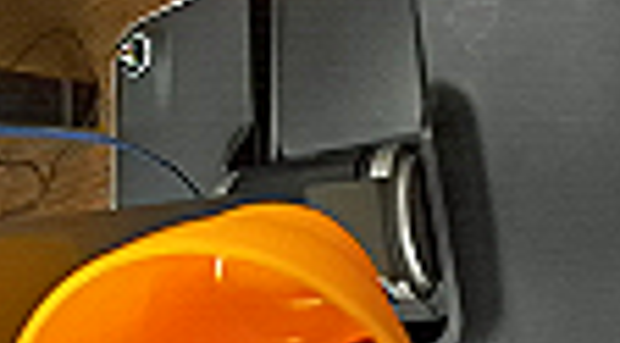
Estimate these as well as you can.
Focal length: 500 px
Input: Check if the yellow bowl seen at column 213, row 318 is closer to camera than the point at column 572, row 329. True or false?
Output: True.
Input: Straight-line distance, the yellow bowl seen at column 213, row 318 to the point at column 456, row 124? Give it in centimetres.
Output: 31.4
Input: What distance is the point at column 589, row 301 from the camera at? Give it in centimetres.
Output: 36.0
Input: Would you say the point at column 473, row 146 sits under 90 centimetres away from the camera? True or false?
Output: True.
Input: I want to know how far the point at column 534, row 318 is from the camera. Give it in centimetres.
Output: 37.4
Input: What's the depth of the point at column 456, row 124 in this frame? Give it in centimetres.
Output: 41.5
